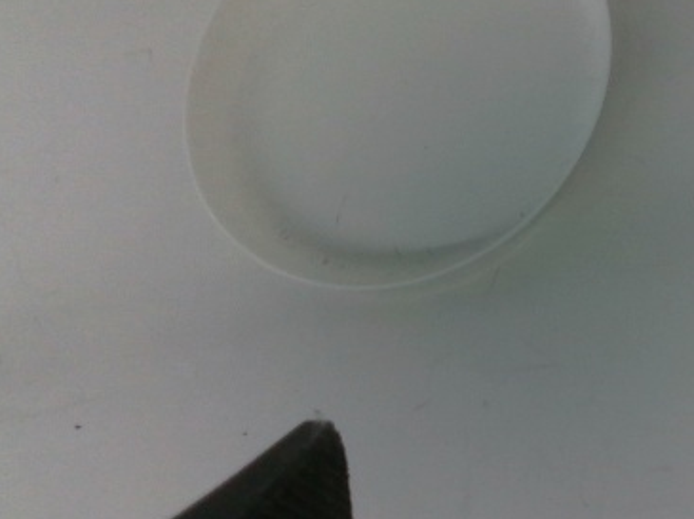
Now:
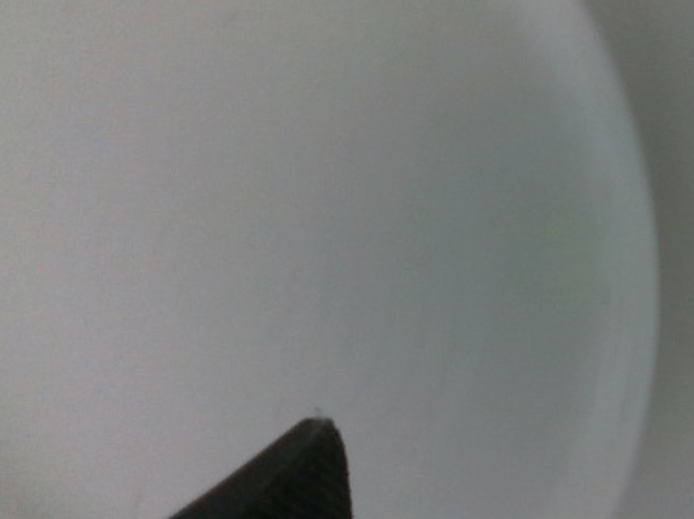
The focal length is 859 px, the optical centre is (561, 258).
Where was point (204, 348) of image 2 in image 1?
[395, 124]
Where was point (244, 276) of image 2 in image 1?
[420, 94]
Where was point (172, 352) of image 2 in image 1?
[378, 127]
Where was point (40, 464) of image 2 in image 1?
[293, 190]
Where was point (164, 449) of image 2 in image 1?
[364, 177]
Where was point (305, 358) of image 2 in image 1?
[446, 132]
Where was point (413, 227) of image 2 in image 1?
[511, 65]
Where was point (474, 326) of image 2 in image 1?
[538, 110]
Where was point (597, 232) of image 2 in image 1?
[604, 62]
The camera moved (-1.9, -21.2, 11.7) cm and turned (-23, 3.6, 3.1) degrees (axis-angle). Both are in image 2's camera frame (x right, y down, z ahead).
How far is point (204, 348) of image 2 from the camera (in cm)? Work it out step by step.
Same point in image 1: (395, 124)
Lens distortion: small
Corrected for the turn = (395, 124) rotated by (23, -3.6, -3.1) degrees = (287, -268)
Parallax in y = -268 - 348 = -616 px
Pixels from centre = -268 - 258 = -526 px
Depth = (focal length * move down - pixels from centre * move ahead) / parallax = (859 * (-21.2) - (-526) * 11.7) / (-616) = (-18210.8 - (-6154.2)) / (-616) = -12056.6 / (-616) = 19.6 cm
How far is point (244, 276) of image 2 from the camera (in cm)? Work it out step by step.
Same point in image 1: (420, 94)
Lens distortion: small
Corrected for the turn = (420, 94) rotated by (23, -3.6, -3.1) degrees = (311, -311)
Parallax in y = -311 - 276 = -587 px
Pixels from centre = -311 - 258 = -569 px
Depth = (focal length * move down - pixels from centre * move ahead) / parallax = (859 * (-21.2) - (-569) * 11.7) / (-587) = (-18210.8 - (-6657.3)) / (-587) = -11553.5 / (-587) = 19.7 cm
